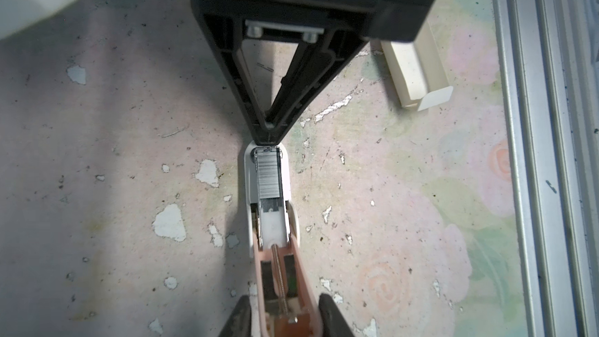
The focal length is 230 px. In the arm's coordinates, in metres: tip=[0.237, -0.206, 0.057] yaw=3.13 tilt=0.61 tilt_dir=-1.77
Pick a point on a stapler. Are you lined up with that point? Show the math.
Stapler: at (269, 217)
Going straight down, the gripper lands at: (281, 304)
Gap right in the image ≈ -0.002 m
Gap up in the image ≈ 0.030 m
Image right, in the arm's axes = (cos(yaw), sin(yaw)) = (cos(3.13), sin(3.13)) = (-1.000, 0.012)
Image up, in the arm's axes = (-sin(yaw), cos(yaw)) = (-0.012, -1.000)
Move = gap right × image right + gap up × image up = -0.002 × (-1.000, 0.012) + 0.030 × (-0.012, -1.000) = (0.002, -0.030) m
New position = tip + move = (0.237, -0.206) + (0.002, -0.030) = (0.239, -0.236) m
Distance to move = √(0.002² + (-0.030)²) = 0.030 m
Lined up (within 0.02 m)? 0.030 ≥ 0.02, so no
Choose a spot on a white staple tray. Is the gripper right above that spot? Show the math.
White staple tray: at (416, 78)
Going straight down, the gripper lands at: (281, 304)
Gap right in the image ≈ 0.108 m
Gap up in the image ≈ 0.123 m
Image right, in the arm's axes = (cos(yaw), sin(yaw)) = (cos(3.13), sin(3.13)) = (-1.000, 0.012)
Image up, in the arm's axes = (-sin(yaw), cos(yaw)) = (-0.012, -1.000)
Move = gap right × image right + gap up × image up = 0.108 × (-1.000, 0.012) + 0.123 × (-0.012, -1.000) = (-0.109, -0.122) m
New position = tip + move = (0.237, -0.206) + (-0.109, -0.122) = (0.128, -0.328) m
Distance to move = √((-0.109)² + (-0.122)²) = 0.164 m
Lined up (within 0.02 m)? 0.164 ≥ 0.02, so no
